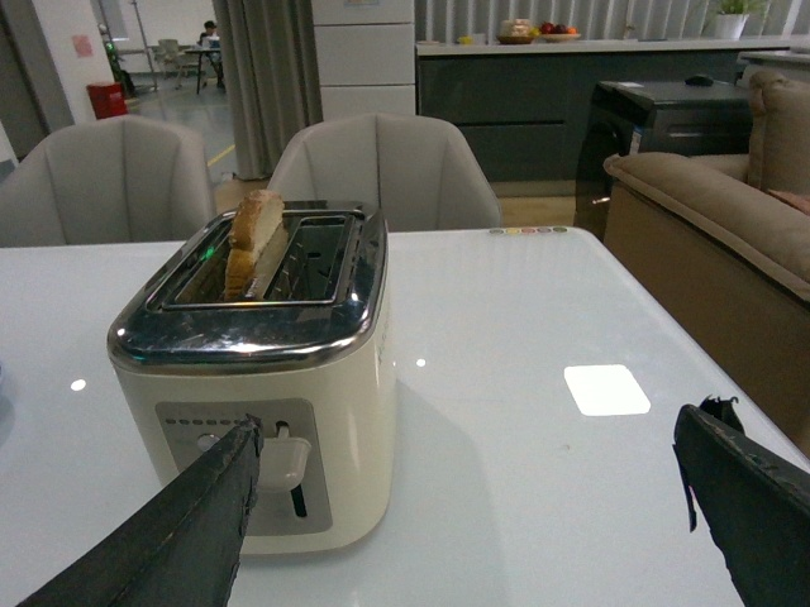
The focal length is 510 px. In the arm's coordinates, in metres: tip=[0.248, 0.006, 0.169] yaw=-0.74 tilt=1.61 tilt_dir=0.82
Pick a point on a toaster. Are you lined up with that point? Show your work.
Toaster: at (255, 381)
Where the gripper would land if it went straight down: below the picture
Gap right in the picture ≈ -0.087 m
Gap up in the picture ≈ 0.129 m
Picture right, in the arm's axes = (cos(yaw), sin(yaw)) = (cos(-0.74), sin(-0.74)) = (0.738, -0.674)
Picture up, in the arm's axes = (-sin(yaw), cos(yaw)) = (0.674, 0.738)
Move = gap right × picture right + gap up × picture up = -0.087 × (0.738, -0.674) + 0.129 × (0.674, 0.738) = (0.023, 0.154) m
Target = tip + move = (0.248, 0.006) + (0.023, 0.154) = (0.271, 0.160) m
Length of the move = √(0.023² + 0.154²) = 0.156 m
Lined up (within 0.02 m)? 0.156 ≥ 0.02, so no
